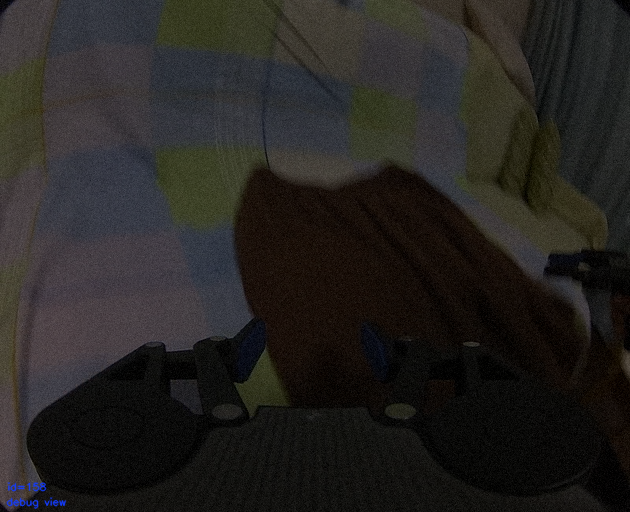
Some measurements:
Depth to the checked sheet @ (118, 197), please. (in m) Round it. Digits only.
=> 0.27
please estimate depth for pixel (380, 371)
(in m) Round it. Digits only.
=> 0.10
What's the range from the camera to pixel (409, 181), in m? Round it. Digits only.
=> 0.46
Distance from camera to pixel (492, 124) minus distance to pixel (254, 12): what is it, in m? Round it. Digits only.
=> 0.41
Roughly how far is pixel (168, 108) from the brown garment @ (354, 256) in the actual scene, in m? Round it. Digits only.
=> 0.29
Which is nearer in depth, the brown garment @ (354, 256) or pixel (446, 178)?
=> brown garment @ (354, 256)
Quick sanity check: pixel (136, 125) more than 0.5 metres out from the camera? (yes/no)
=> No.
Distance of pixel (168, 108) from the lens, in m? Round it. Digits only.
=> 0.30
